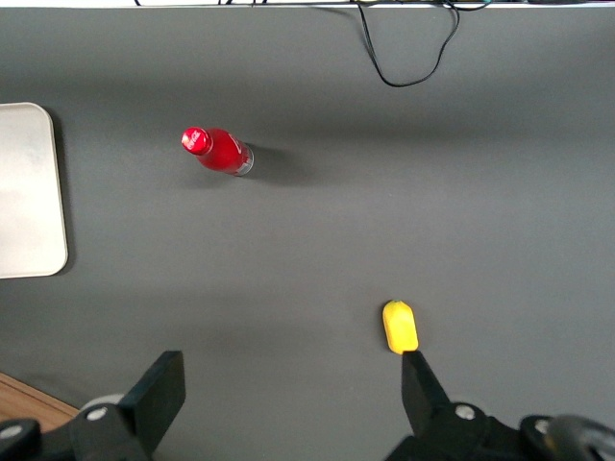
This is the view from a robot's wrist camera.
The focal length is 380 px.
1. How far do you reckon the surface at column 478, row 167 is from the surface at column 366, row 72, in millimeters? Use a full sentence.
As the crow flies, the surface at column 478, row 167 to the surface at column 366, row 72 is 228 mm.
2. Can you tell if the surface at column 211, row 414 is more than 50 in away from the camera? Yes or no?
no
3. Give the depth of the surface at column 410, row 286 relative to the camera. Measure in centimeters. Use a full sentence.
The surface at column 410, row 286 appears at a camera distance of 61.7 cm.
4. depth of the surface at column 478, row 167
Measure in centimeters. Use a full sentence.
The distance between the lens and the surface at column 478, row 167 is 59.8 cm.
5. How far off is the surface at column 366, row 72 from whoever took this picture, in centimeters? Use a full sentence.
The camera sees the surface at column 366, row 72 at a depth of 58.5 cm.
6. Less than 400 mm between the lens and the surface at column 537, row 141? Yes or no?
no
